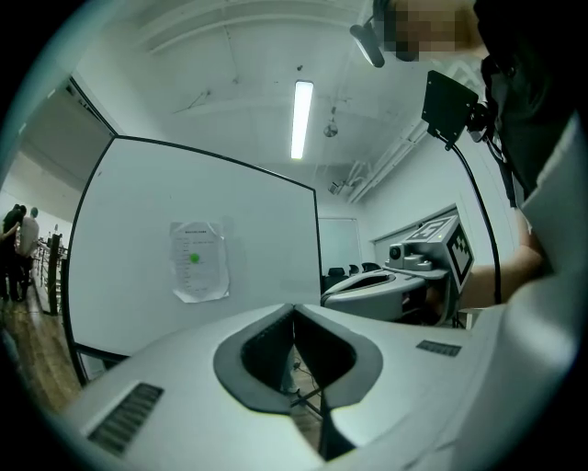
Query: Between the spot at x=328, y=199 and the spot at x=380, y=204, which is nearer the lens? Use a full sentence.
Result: Between the spot at x=380, y=204 and the spot at x=328, y=199, the one more in the foreground is the spot at x=380, y=204.
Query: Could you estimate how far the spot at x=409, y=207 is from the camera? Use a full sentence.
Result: From the viewpoint of this photo, the spot at x=409, y=207 is 2.22 m away.
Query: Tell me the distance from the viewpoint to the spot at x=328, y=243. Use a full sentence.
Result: The estimated depth of the spot at x=328, y=243 from the camera is 3.22 m.
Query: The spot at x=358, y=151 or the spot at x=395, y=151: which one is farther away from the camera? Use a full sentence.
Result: From the camera's viewpoint, the farther of the spot at x=358, y=151 and the spot at x=395, y=151 is the spot at x=358, y=151.
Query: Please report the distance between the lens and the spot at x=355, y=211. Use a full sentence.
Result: The spot at x=355, y=211 sits 3.48 m from the camera.
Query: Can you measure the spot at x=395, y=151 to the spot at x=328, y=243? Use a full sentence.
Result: From the spot at x=395, y=151 to the spot at x=328, y=243 it is 2.30 m.
